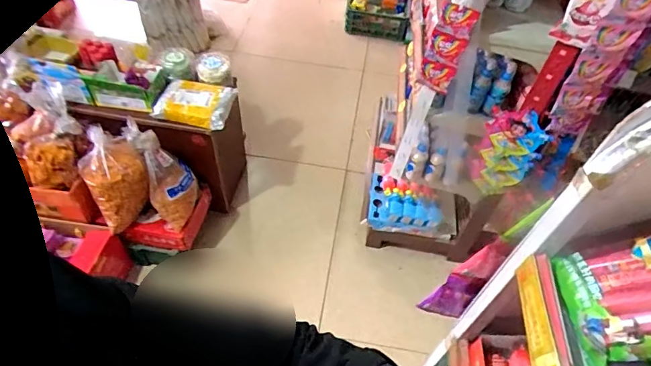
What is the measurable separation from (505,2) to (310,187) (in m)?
1.237

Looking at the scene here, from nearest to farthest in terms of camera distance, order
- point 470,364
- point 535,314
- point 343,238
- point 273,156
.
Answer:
point 535,314
point 470,364
point 343,238
point 273,156

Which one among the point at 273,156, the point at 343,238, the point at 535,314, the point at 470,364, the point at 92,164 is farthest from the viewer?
the point at 273,156

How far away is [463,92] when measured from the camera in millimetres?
1179

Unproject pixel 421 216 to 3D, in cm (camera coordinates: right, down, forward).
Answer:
(35.5, 12.5, 159.1)

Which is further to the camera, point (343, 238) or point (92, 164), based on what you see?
point (343, 238)

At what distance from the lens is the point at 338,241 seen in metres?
1.964

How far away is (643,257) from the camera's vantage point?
0.347 meters

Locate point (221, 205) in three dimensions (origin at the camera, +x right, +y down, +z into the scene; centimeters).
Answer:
(-45.9, 10.0, 191.1)

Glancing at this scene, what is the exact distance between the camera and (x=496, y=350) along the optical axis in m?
0.540

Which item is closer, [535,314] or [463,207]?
[535,314]

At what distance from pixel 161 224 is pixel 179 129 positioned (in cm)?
35.8

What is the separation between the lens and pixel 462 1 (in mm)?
935

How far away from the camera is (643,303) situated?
0.332 metres

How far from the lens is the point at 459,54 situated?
104.8 centimetres

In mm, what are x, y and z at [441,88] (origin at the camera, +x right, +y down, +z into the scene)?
(304, -248, 1125)

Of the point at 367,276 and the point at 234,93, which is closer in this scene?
the point at 234,93

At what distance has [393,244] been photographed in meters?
1.781

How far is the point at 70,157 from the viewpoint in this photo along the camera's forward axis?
143.3cm

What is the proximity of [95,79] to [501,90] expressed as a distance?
133.9 centimetres

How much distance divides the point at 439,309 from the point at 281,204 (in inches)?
59.41

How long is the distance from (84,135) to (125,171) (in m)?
0.185

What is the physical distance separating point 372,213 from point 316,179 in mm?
463
